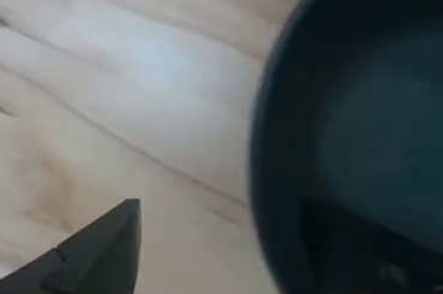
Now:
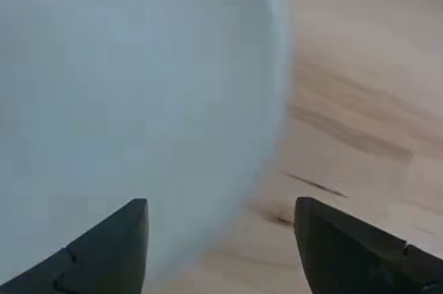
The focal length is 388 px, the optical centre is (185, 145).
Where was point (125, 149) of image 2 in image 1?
out of view
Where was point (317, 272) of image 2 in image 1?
on the gripper
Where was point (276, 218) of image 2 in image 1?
out of view
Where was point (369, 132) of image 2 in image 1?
out of view
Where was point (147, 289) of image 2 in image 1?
out of view
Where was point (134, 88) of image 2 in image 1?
out of view
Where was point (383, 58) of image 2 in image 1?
out of view
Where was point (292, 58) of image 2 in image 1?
out of view
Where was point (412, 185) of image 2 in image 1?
out of view
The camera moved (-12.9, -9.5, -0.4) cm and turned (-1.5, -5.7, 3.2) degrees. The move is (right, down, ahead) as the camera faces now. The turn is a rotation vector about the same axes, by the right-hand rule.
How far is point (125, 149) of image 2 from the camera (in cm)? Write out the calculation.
Match in image 1: out of view, so can't triangulate
Depth by eye ≈ 18.2 cm
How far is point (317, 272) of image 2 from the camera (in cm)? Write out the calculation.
Match in image 1: it moves with the camera, so can't triangulate
Depth by eye ≈ 9.2 cm
